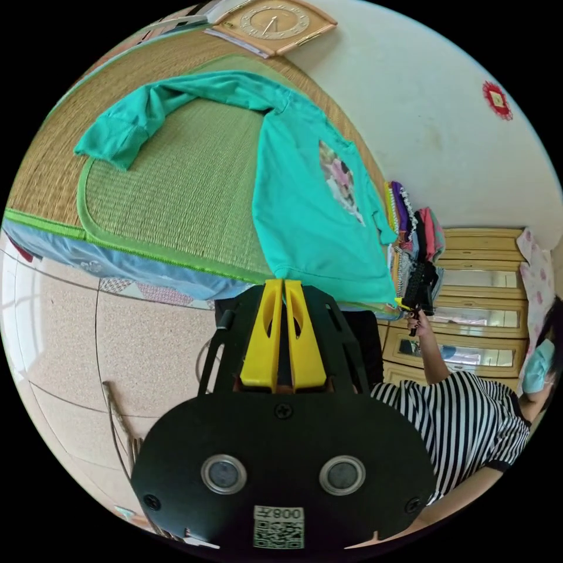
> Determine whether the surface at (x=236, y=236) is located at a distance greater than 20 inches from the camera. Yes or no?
No.
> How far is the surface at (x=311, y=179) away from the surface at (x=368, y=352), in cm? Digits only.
61.2
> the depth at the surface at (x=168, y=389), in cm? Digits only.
60.9
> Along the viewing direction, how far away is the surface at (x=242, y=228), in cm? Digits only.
25.2
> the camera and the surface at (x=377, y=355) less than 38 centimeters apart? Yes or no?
No.
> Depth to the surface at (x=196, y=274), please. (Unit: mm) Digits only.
226
